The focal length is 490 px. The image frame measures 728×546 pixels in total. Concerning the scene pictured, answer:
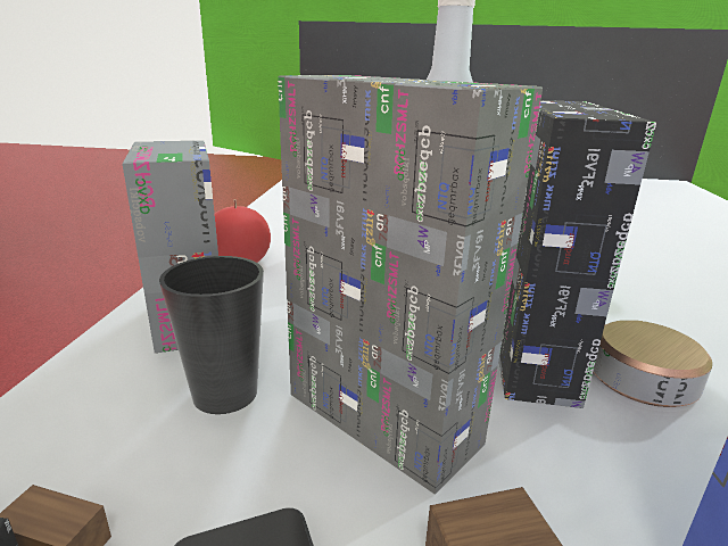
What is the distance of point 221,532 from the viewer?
26.2cm

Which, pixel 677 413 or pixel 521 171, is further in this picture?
pixel 677 413

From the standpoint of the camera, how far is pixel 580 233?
1.067 ft

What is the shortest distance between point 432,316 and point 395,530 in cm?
12.4

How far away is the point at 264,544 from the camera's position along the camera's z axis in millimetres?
257

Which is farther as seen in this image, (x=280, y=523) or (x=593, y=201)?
(x=593, y=201)

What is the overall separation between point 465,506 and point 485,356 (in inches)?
3.39

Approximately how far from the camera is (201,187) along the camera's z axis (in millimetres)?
389

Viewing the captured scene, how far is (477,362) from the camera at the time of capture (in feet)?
0.940

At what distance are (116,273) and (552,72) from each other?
1.962 meters

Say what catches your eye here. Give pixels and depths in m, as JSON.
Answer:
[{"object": "box", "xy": [168, 217], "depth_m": 0.390}, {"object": "can", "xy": [652, 363], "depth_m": 0.375}]

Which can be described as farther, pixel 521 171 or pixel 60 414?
pixel 60 414

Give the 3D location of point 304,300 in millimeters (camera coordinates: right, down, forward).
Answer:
(-41, 19, 335)

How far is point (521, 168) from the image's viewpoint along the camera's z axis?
255 mm

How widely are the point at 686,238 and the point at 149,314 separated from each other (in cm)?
77.5

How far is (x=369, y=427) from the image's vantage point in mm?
325

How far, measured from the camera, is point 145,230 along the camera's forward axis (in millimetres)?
388

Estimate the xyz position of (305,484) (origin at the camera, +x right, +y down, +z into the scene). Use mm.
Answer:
(-36, 131, 304)
